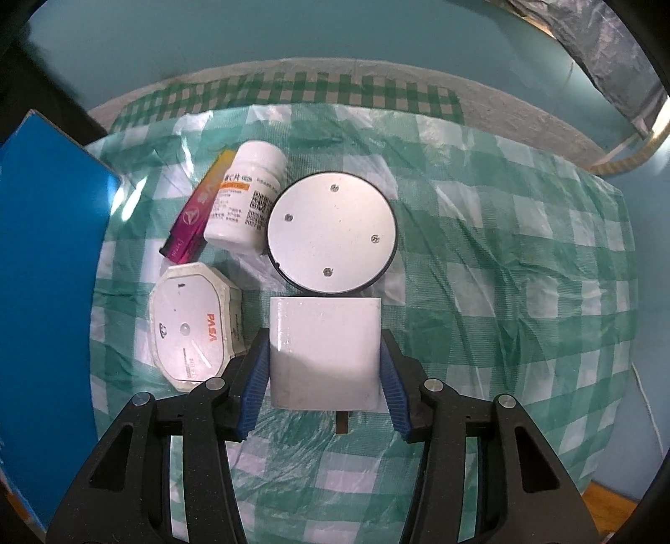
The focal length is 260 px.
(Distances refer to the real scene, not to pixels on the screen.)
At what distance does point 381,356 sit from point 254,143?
122 millimetres

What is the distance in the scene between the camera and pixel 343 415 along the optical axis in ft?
0.350

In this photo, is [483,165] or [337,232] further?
[483,165]

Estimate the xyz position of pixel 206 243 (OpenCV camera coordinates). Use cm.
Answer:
(-7.0, -1.6, 14.1)

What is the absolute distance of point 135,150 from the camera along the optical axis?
0.523ft

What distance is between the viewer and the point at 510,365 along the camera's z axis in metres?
0.119

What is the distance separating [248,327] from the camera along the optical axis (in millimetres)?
132

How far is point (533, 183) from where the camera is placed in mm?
138

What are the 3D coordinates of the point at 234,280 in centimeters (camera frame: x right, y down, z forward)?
(-5.0, 0.5, 13.7)

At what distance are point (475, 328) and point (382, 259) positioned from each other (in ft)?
0.241

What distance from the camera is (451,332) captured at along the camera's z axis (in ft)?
0.415

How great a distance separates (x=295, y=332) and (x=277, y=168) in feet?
0.272

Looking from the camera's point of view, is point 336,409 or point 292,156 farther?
point 292,156

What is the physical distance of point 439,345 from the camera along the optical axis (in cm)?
12.6

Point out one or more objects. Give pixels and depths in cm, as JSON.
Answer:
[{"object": "white pill bottle", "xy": [245, 197], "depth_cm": 11.4}, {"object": "white plug adapter", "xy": [325, 352], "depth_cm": 10.4}, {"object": "magenta tube", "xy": [197, 211], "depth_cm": 13.4}, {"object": "white octagonal box", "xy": [195, 333], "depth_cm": 11.3}]

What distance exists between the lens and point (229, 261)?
0.139 meters

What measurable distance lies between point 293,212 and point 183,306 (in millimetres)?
72
